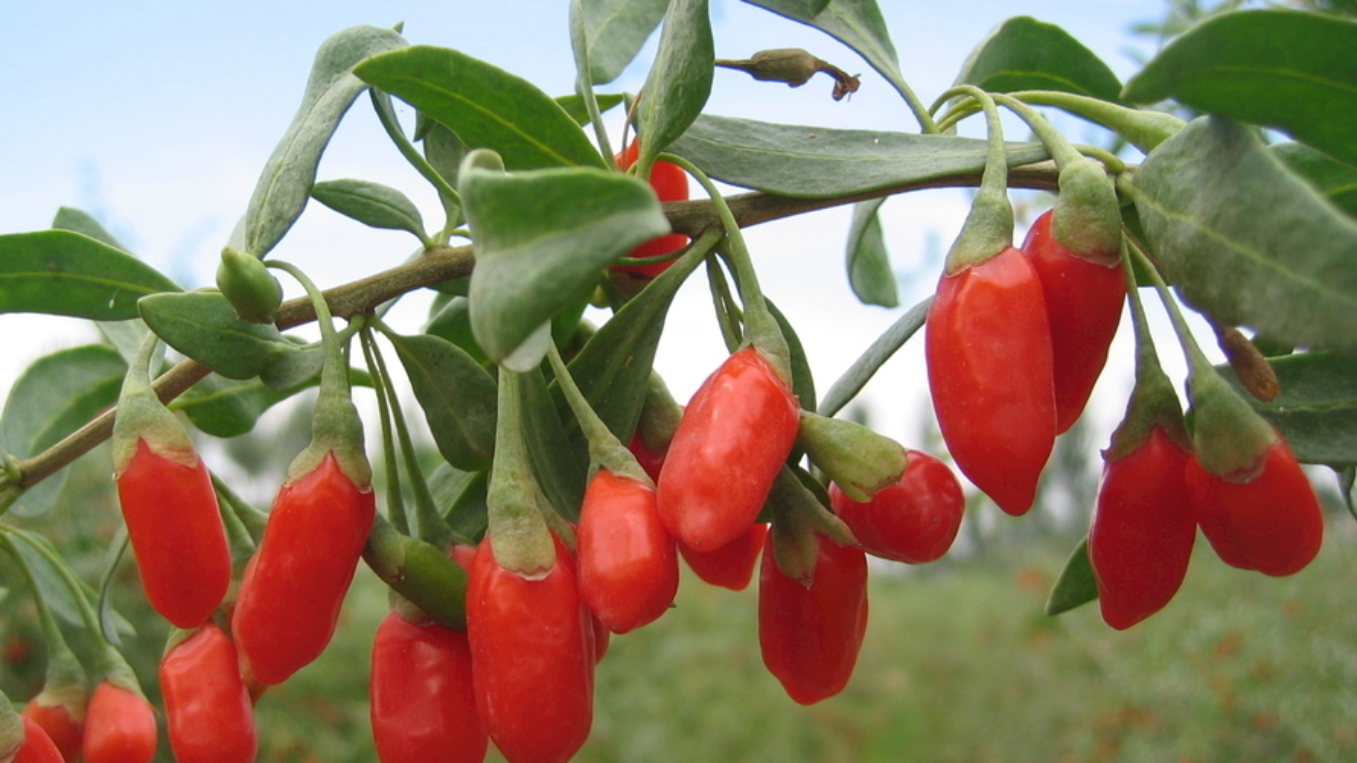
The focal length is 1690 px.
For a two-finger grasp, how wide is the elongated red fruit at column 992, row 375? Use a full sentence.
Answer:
The physical width of the elongated red fruit at column 992, row 375 comes out to 9 millimetres.
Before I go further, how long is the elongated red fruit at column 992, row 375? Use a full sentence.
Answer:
The estimated length of the elongated red fruit at column 992, row 375 is 19 millimetres.
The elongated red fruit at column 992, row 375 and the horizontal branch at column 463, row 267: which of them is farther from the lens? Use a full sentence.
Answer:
Between the elongated red fruit at column 992, row 375 and the horizontal branch at column 463, row 267, the more distant from the lens is the horizontal branch.
